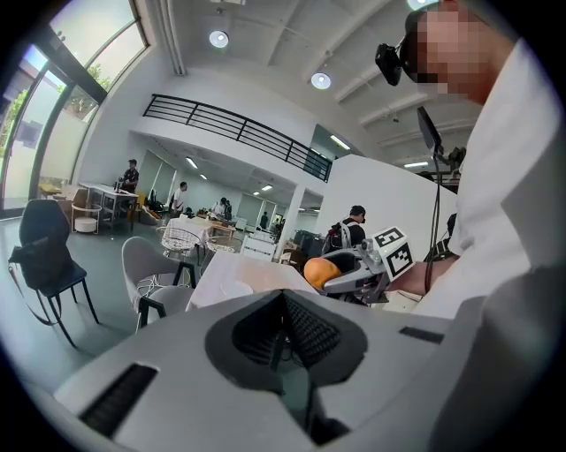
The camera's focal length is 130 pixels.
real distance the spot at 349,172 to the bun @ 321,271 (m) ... 4.0
